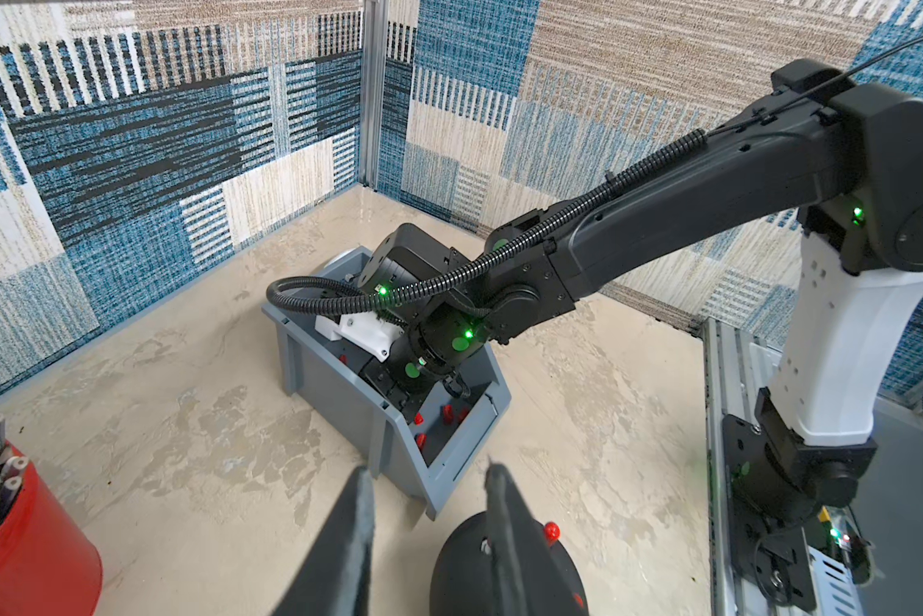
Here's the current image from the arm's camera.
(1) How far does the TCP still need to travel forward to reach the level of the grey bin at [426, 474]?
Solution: 7.2 inches.
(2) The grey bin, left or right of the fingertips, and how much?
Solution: 0.3 inches left.
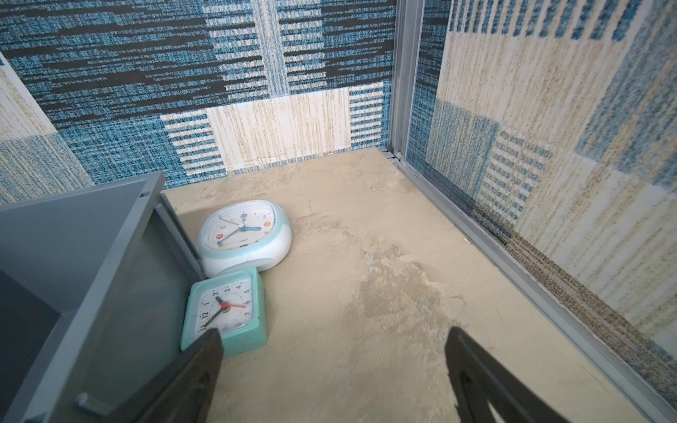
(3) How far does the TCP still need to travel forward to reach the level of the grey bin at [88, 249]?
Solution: 4.5 inches.
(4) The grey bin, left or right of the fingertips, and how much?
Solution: 9.0 inches left.
